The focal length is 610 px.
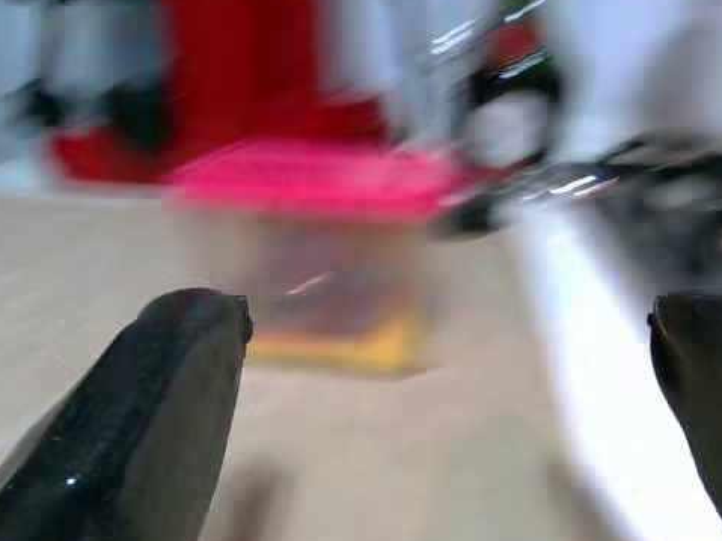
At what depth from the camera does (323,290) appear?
19.9 cm

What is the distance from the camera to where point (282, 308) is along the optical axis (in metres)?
0.204

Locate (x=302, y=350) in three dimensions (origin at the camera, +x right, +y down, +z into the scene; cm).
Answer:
(-2.0, 2.7, 20.9)

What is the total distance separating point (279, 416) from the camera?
7.17 inches

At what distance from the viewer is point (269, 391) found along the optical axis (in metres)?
0.195

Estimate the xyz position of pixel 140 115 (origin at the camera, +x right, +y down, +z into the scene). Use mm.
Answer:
(-148, -105, 418)

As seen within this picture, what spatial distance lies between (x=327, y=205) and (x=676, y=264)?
0.180 metres

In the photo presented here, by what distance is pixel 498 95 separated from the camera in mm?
471

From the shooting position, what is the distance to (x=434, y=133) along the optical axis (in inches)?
21.45

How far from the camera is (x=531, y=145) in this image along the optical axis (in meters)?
0.478

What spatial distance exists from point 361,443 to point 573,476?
0.058m

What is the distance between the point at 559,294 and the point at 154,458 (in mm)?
229

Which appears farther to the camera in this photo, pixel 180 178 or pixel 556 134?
pixel 556 134

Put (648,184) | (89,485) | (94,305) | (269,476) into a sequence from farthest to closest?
(648,184)
(94,305)
(269,476)
(89,485)

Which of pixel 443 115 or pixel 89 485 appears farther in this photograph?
pixel 443 115

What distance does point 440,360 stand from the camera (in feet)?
0.692

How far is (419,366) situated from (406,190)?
0.063 m
